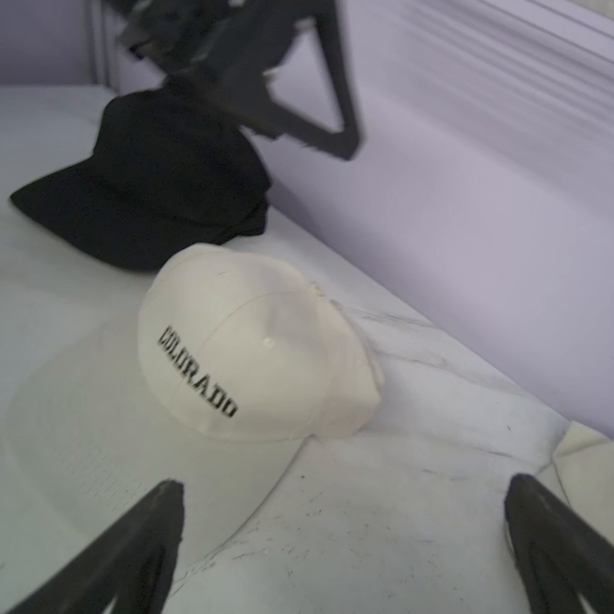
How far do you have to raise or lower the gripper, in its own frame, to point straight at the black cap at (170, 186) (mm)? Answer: Up by 28 mm.
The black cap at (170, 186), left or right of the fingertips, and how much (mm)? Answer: Left by 180 mm.
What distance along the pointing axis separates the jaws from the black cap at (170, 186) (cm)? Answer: About 29.9 cm.
